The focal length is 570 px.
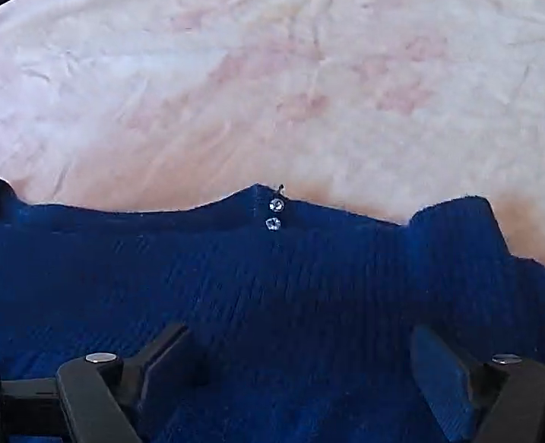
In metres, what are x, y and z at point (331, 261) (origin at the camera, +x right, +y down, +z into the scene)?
(0.018, 0.012, 0.178)

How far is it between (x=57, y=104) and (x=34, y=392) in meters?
0.294

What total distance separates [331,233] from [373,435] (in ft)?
0.261

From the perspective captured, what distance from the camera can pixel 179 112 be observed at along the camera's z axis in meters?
0.287

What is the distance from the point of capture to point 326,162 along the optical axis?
0.735 feet

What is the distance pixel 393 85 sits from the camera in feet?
0.812

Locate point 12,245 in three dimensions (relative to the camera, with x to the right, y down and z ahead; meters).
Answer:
(-0.122, 0.012, 0.246)

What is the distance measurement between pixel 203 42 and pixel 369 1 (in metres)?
0.104

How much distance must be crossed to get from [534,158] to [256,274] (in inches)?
4.26

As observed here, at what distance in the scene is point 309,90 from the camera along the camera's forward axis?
265 millimetres

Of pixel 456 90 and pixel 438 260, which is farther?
pixel 456 90

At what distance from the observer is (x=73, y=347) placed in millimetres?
176

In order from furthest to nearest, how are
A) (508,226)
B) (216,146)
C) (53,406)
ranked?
(216,146) → (508,226) → (53,406)

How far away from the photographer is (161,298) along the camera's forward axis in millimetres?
191

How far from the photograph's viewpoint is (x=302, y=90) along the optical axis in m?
0.266

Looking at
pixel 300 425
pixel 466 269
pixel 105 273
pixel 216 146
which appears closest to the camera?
pixel 300 425

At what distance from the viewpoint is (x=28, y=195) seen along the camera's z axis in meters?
0.281

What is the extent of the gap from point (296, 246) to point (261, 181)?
5.0 cm

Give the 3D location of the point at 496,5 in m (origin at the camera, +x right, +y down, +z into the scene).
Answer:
(0.119, -0.116, 0.272)

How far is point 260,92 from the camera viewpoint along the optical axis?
27.6 cm

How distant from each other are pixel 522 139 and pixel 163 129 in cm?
17.2

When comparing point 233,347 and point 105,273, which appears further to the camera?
point 105,273

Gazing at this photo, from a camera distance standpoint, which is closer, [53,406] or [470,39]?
[53,406]
